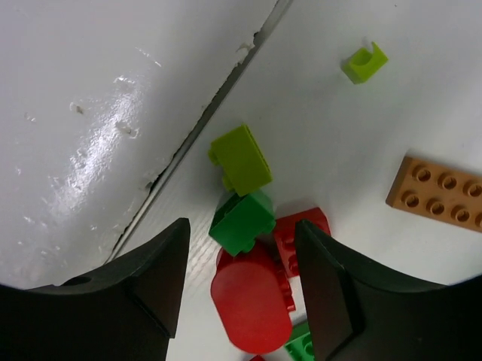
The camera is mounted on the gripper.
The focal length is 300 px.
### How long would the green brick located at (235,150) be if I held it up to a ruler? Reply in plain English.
In the real world, the longest dimension of the green brick located at (235,150) is about 3.1 centimeters.

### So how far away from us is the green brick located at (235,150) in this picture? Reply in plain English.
Along the camera's viewing axis, the green brick located at (235,150) is 14.5 centimeters out.

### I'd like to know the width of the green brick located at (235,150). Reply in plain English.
The green brick located at (235,150) has a width of 2.0 centimeters.

